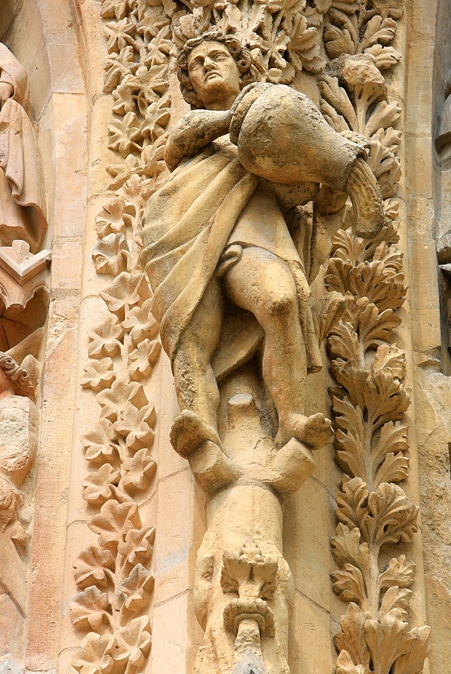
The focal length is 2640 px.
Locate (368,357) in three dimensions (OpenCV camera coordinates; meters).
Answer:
(0.42, 0.06, 7.68)

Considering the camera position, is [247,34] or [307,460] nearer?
[307,460]

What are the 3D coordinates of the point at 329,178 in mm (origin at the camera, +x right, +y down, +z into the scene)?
(271, -411, 6846)

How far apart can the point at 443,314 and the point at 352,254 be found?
632 millimetres

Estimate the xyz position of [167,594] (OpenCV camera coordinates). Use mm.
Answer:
(-146, 652, 6659)

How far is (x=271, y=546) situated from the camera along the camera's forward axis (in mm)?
6331

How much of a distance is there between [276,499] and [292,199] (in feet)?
3.19

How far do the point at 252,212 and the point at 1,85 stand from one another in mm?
2239

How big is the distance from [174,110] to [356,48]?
86cm

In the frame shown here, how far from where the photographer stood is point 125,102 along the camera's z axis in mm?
8583

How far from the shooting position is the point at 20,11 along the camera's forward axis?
982 centimetres

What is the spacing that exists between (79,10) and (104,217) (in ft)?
3.94

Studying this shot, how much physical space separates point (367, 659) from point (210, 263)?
1101 millimetres

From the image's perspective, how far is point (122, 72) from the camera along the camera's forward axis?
28.5 ft

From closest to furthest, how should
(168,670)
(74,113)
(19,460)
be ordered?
1. (168,670)
2. (19,460)
3. (74,113)

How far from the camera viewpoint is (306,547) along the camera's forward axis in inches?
269

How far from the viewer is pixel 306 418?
661 centimetres

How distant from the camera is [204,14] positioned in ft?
26.9

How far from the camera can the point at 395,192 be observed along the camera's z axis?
27.5 feet

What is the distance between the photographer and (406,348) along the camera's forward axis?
779 cm

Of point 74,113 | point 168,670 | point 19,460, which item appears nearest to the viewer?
point 168,670

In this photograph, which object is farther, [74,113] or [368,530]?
[74,113]

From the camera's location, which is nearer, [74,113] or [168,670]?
[168,670]
